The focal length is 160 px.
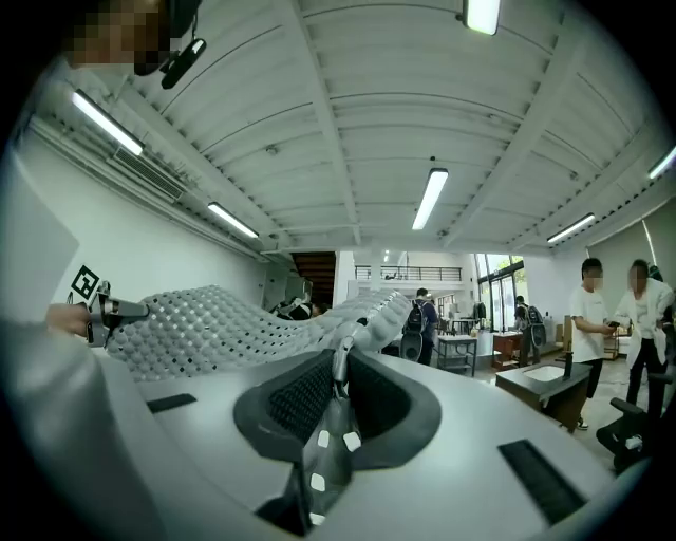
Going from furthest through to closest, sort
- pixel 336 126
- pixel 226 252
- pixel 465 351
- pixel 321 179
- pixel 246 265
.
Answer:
pixel 246 265, pixel 226 252, pixel 465 351, pixel 321 179, pixel 336 126

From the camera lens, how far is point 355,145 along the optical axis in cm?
147.3

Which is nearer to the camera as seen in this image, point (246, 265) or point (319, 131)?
point (319, 131)

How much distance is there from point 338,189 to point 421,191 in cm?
123.2

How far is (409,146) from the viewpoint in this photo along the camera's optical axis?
4.557 feet

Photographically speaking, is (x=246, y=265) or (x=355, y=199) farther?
(x=246, y=265)

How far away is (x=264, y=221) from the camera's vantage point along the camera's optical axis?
113.88 inches

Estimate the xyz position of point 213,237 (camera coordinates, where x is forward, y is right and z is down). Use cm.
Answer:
(296.1, -281.2, -76.9)

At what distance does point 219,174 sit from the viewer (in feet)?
5.62

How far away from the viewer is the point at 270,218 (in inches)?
118.93

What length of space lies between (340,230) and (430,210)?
1.97 meters

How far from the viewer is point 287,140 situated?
141.3cm

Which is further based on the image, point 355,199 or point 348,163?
point 355,199

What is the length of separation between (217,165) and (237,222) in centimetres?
99.2

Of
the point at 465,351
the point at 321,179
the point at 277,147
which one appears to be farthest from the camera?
the point at 465,351

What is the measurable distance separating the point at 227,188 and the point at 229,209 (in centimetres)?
79.1

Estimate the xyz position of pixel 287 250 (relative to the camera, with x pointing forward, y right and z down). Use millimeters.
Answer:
(4086, -1396, -552)

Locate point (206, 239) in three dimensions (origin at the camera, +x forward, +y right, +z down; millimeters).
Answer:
(3010, -3090, -750)

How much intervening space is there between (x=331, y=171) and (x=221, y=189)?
1621 mm

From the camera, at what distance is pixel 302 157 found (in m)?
1.66

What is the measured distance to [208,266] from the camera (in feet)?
10.24

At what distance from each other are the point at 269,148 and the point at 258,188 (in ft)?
2.80

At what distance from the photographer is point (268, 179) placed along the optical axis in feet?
6.54
